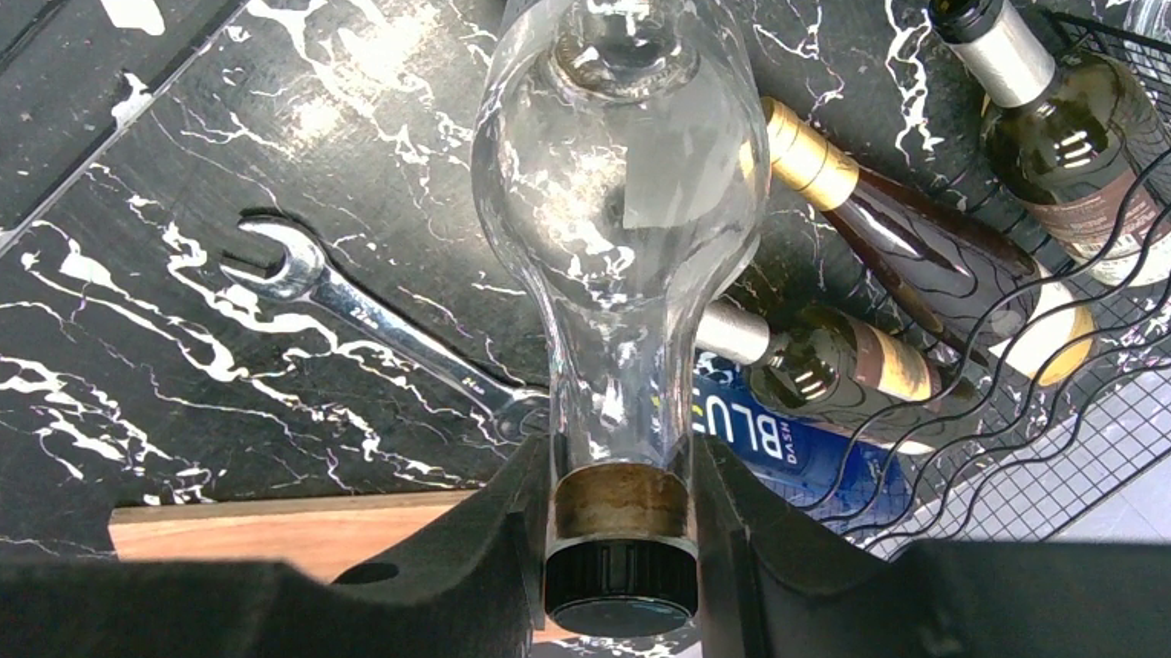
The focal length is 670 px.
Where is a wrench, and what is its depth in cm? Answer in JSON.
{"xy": [308, 282], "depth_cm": 32.8}
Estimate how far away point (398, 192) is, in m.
0.319
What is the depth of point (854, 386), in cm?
39.2
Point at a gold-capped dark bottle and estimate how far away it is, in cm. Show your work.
Position in the image: (943, 263)
Edge pixels: (886, 288), (939, 205)
Span in the image = √((939 - 886)² + (288 - 205)²) = 98 px
True span ≈ 5.3 cm
Depth = focal length · true span / span in the image = 670 · 5.3 / 98 = 36.2 cm
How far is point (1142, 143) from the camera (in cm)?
33.3
